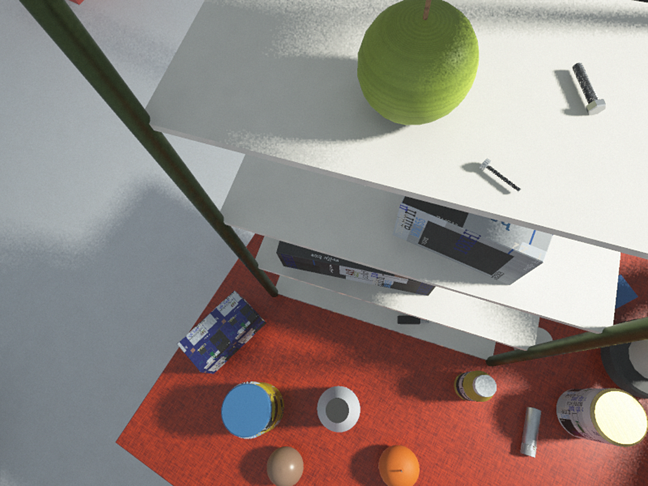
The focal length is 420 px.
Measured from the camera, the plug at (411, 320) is 714 millimetres away.
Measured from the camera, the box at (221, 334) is 676 millimetres away.
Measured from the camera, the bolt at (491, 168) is 244 millimetres away.
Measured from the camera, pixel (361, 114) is 268 millimetres away.
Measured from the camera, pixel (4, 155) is 1791 millimetres away.
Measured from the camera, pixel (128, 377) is 1444 millimetres away.
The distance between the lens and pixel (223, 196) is 1658 millimetres.
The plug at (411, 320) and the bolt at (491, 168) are 505 millimetres apart.
